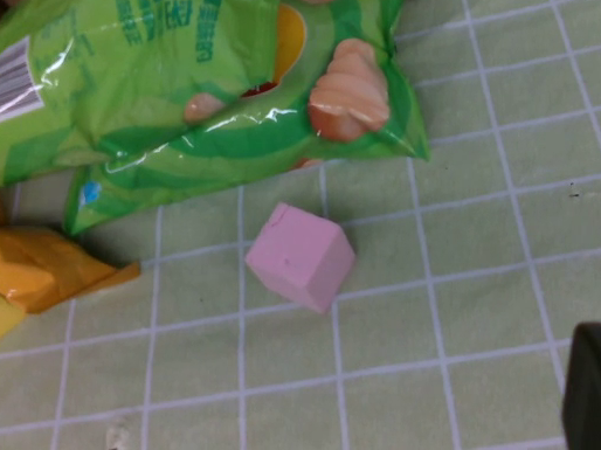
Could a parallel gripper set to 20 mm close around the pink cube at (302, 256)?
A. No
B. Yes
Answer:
A
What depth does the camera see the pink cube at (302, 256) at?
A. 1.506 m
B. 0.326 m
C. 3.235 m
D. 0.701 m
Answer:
B
